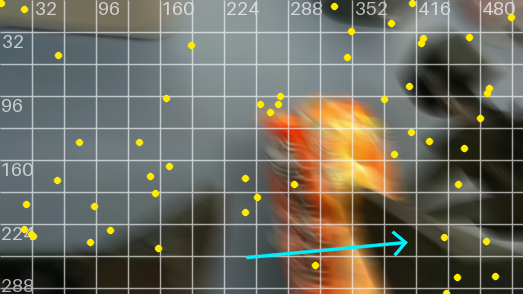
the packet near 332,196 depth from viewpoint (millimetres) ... 109
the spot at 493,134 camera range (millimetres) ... 165
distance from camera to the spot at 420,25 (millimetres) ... 335
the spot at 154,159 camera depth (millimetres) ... 141
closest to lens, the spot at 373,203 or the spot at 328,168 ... spot at 373,203
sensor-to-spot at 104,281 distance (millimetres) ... 39
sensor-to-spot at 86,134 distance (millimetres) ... 133
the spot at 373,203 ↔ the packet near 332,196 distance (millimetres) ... 23
